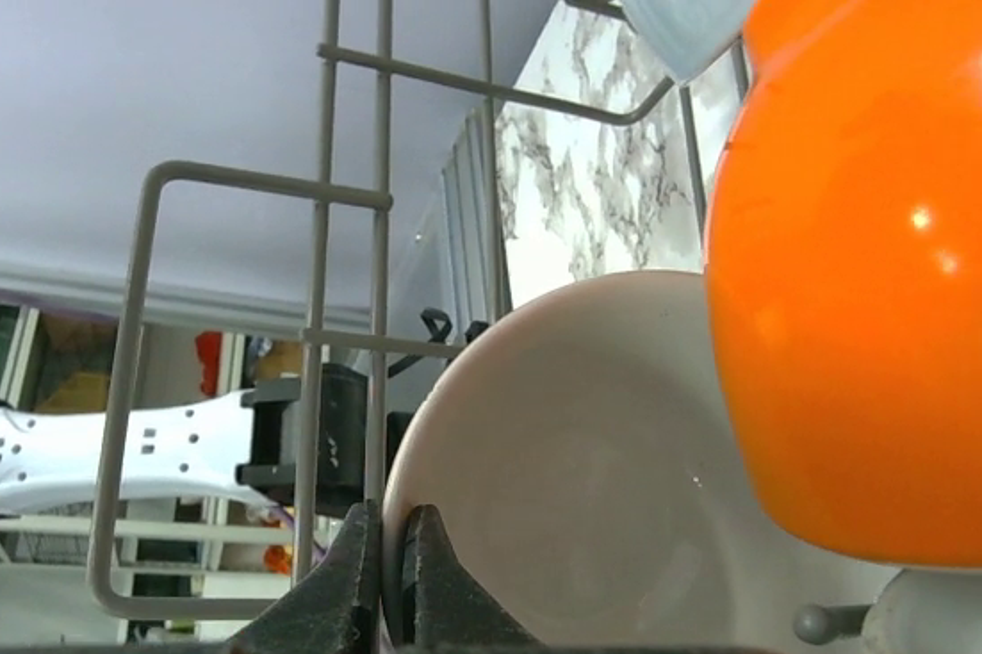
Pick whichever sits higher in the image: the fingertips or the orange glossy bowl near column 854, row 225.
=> the orange glossy bowl near column 854, row 225
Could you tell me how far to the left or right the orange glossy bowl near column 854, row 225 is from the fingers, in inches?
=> right 1.8 inches
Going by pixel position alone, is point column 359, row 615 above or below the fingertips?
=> below
